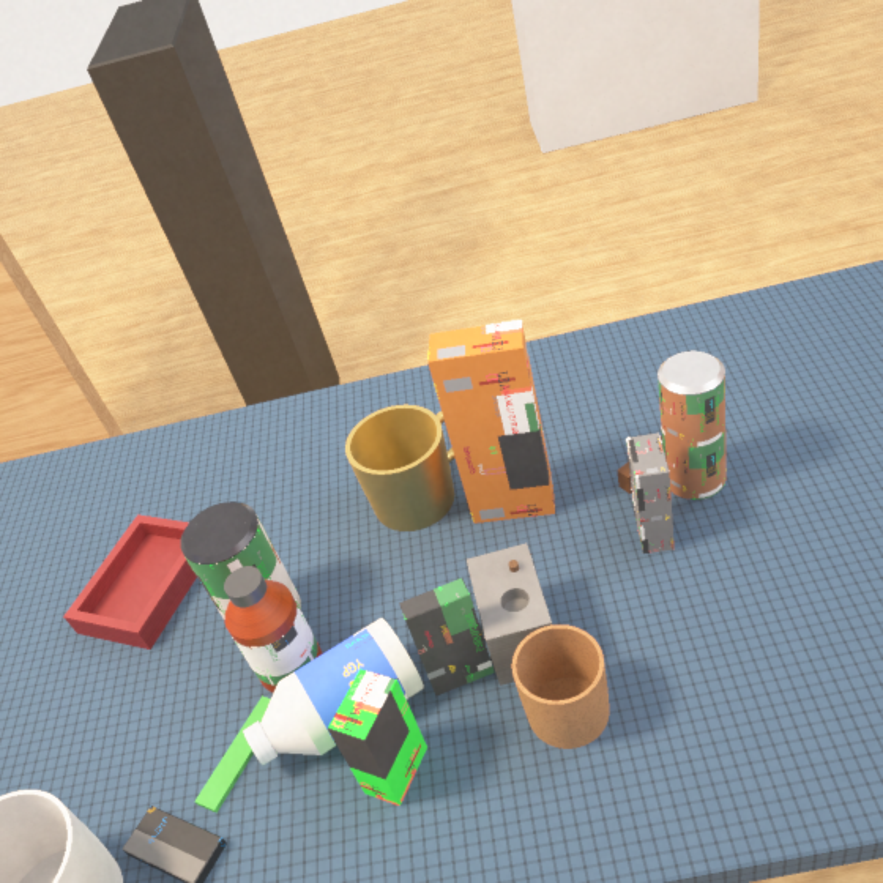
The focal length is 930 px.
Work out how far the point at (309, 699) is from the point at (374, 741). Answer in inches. 3.2
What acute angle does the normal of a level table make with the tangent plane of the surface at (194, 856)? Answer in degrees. 90
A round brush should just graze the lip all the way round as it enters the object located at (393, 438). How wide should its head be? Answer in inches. 3.2
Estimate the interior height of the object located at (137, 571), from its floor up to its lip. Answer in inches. 0.7
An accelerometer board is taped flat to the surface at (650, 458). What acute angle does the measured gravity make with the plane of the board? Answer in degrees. 90
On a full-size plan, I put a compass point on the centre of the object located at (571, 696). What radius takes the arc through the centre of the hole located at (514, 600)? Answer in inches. 2.7
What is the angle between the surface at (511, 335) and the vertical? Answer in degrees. 90
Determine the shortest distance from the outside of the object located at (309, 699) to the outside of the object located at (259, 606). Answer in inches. 0.6
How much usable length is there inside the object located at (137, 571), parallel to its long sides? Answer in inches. 4.2
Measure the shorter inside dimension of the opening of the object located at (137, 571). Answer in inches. 2.7
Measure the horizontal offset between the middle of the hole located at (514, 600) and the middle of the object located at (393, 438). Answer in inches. 8.1
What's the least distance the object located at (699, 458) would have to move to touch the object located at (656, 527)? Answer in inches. 0.7
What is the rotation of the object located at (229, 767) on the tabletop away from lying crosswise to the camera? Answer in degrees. 64
